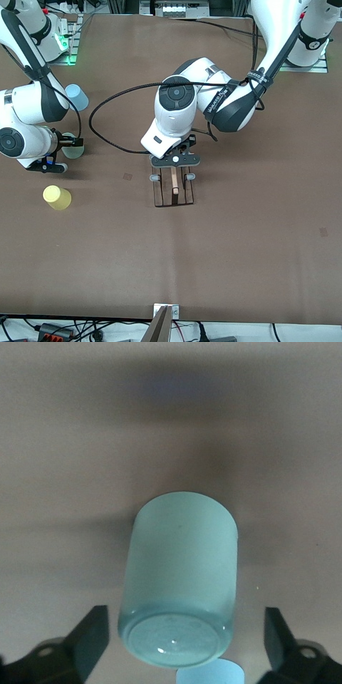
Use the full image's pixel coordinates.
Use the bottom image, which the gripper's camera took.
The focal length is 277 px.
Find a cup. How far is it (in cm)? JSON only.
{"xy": [181, 570], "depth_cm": 13.8}
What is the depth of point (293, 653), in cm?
10.7
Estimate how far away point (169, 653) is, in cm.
14.1
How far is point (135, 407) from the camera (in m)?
0.15
